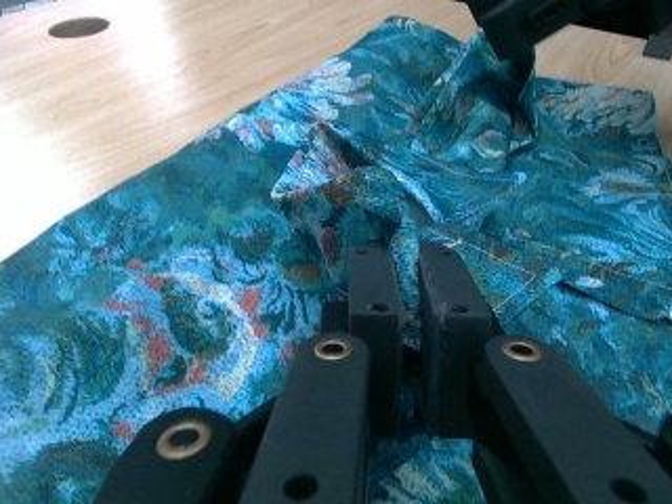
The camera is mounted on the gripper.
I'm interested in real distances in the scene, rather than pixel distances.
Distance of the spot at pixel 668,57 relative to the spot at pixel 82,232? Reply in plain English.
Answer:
Straight line: 41.2 centimetres.
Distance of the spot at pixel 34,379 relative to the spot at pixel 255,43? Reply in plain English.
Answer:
Straight line: 31.3 centimetres.
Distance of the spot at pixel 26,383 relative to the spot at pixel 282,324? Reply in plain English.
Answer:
Straight line: 8.4 centimetres.
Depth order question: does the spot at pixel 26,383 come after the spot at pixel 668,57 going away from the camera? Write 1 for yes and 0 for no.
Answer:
0
